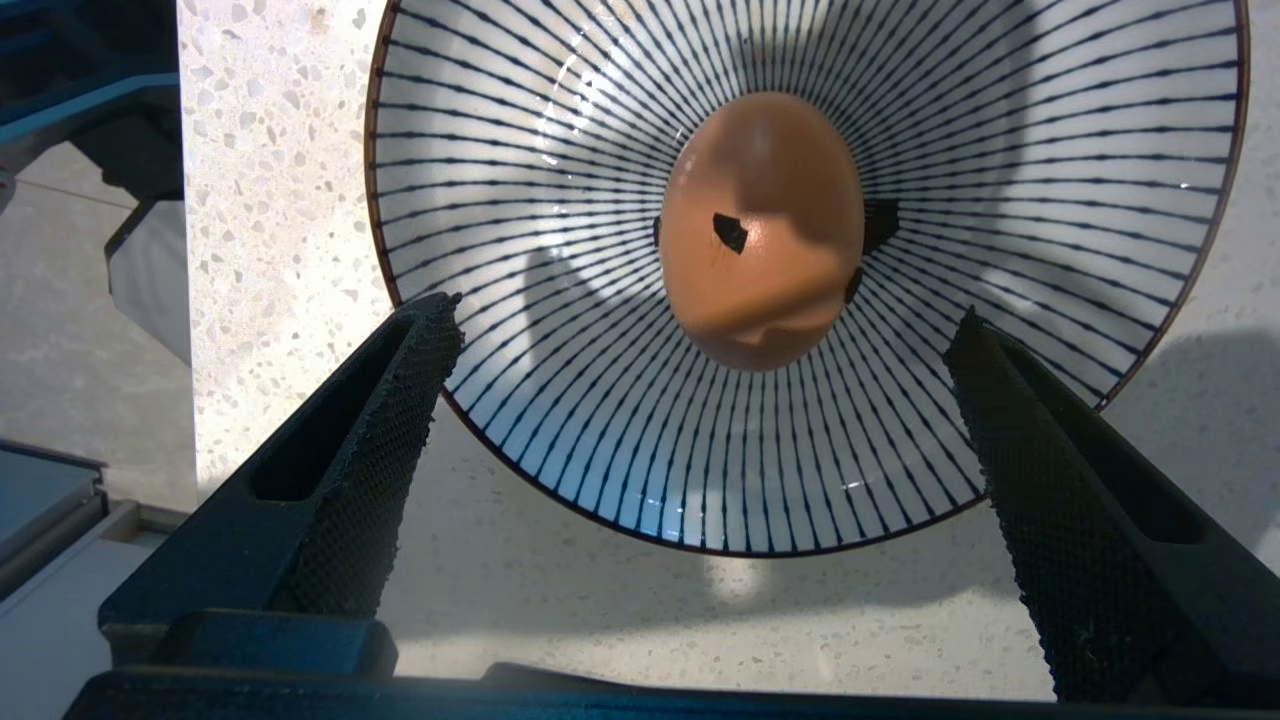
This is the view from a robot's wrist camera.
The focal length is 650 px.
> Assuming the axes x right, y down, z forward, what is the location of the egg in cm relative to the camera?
2.2, -2.9, 12.0
